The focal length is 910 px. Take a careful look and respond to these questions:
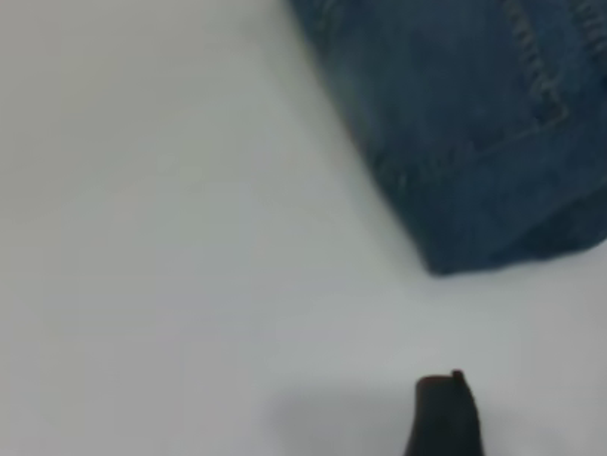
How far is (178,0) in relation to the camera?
0.531m

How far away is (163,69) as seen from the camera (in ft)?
1.711

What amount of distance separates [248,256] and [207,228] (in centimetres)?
3.0

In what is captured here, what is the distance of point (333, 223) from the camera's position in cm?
49.7

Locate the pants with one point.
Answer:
(526,60)

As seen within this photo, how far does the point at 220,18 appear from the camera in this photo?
0.527 metres

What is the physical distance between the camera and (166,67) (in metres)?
0.521

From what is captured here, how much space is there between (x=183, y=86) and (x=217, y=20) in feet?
0.146

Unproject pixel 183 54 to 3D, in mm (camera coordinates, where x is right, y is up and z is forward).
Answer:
(-68, 99, 523)

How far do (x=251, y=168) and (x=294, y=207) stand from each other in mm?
33

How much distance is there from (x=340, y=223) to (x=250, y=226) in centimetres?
5.0

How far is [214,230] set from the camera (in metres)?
0.500

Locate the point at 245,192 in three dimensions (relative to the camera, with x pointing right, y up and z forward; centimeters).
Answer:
(-3.2, 2.0, 51.0)

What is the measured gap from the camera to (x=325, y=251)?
496 millimetres

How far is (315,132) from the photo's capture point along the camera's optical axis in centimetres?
50.6
